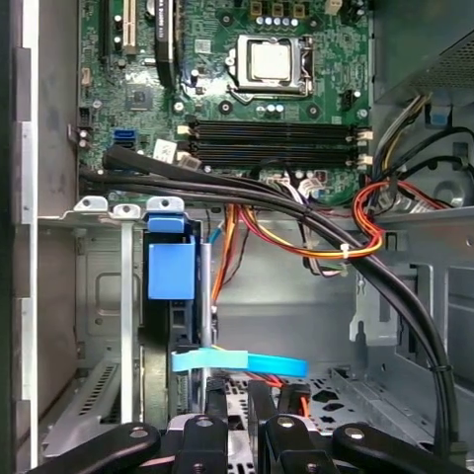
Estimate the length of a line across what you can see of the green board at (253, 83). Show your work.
Real size ≈ 24.5 cm
Endpoints: (80, 83), (367, 83)
Size in the image = 367 - 80 = 287 px
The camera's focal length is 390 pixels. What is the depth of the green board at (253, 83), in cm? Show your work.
Depth = focal length × real size / size in the image = 390 × 24.5 / 287 = 33.3 cm
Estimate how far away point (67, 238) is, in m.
0.303
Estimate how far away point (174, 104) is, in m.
0.325
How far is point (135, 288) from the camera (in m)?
0.191
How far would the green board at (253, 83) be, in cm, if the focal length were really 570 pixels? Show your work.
Depth = focal length × real size / size in the image = 570 × 24.5 / 287 = 48.7 cm
